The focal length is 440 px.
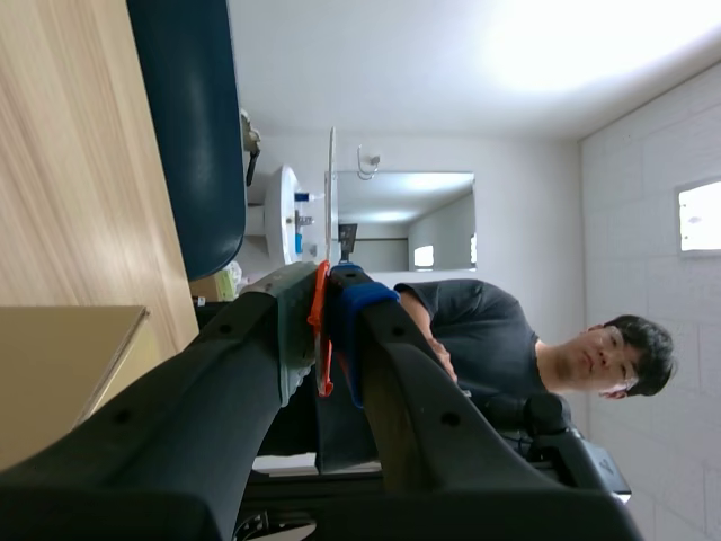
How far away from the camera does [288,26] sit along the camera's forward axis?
156.8 centimetres

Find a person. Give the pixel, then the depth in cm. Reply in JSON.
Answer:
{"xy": [486, 327], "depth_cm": 113.3}

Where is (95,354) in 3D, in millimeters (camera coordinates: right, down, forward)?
(-107, 34, 171)

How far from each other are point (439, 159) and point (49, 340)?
8.695 ft

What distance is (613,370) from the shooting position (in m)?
1.01

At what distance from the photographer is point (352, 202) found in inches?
115.60

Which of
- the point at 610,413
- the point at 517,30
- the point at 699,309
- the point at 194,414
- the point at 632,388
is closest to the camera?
the point at 194,414

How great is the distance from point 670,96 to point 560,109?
0.48 metres

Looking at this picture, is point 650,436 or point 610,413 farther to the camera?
point 610,413

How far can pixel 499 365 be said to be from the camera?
3.650 feet

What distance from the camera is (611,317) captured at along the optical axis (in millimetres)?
2413

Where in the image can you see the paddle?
(331,192)

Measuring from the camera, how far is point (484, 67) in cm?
184.8

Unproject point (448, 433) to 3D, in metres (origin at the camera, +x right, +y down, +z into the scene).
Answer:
(0.012, 0.023, 0.062)

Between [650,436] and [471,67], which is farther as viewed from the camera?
[650,436]

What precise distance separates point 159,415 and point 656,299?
247.0 cm

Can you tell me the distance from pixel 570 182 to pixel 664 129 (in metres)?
0.68

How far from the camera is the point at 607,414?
2.43 meters

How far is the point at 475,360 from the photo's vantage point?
1108mm
